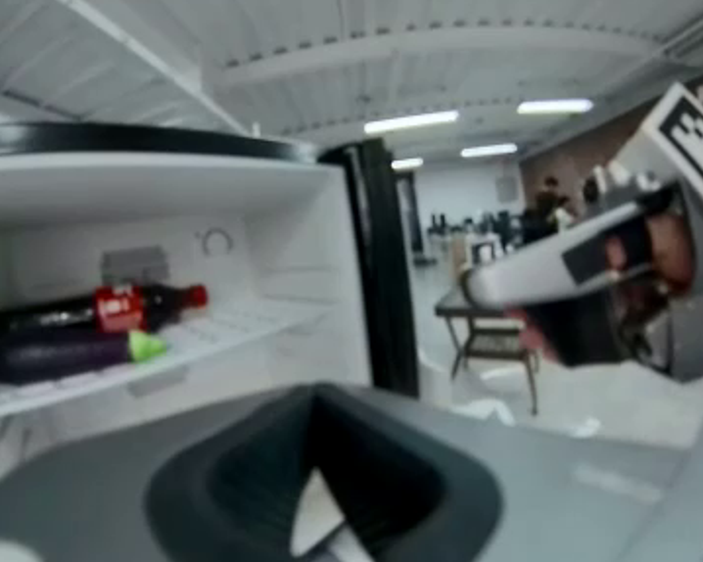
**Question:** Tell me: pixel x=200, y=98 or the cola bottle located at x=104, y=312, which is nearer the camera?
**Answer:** That would be the cola bottle located at x=104, y=312.

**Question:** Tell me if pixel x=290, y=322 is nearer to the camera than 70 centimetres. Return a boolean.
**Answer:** true

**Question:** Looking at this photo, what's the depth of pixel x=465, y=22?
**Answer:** 197.8 centimetres from the camera.

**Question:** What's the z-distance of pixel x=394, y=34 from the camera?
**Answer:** Close to 203.0 centimetres.

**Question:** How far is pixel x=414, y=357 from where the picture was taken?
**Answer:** Roughly 34.2 centimetres.

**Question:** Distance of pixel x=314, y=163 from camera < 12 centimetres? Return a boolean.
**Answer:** false

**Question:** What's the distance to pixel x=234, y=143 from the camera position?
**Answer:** Approximately 20.9 centimetres.

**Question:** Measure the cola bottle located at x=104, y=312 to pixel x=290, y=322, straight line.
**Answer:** Looks like 19.2 centimetres.

